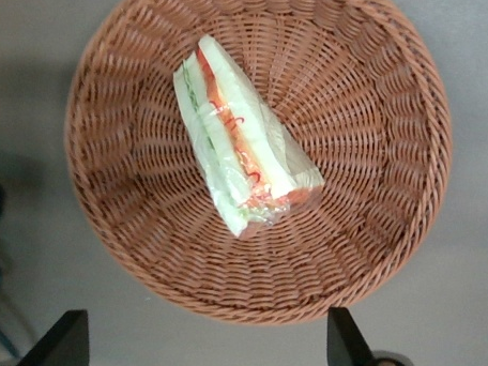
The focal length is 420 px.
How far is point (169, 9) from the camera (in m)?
0.306
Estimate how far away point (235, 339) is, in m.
0.424
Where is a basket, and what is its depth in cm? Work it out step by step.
Pixel: (393, 80)
Opposite edges: (66, 136), (451, 136)
Size in the image = 451 − 66 = 385 px
Real size ≈ 29.1 cm
Depth = focal length × real size / size in the image = 420 × 29.1 / 385 = 31.7 cm
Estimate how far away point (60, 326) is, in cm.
12.6
